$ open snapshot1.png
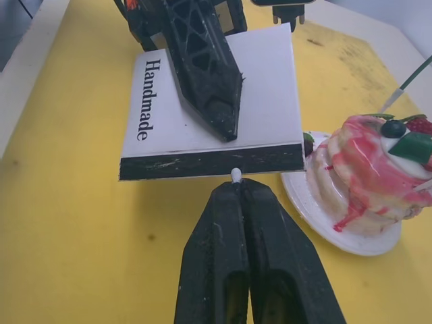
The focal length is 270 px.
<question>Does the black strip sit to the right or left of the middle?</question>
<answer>right</answer>
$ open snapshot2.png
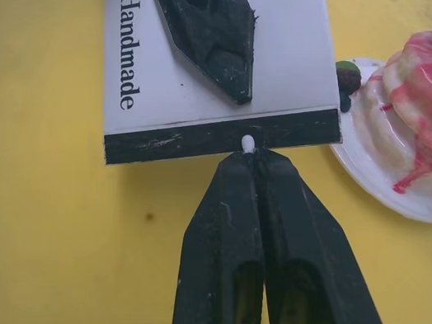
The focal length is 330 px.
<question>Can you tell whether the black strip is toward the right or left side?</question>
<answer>right</answer>
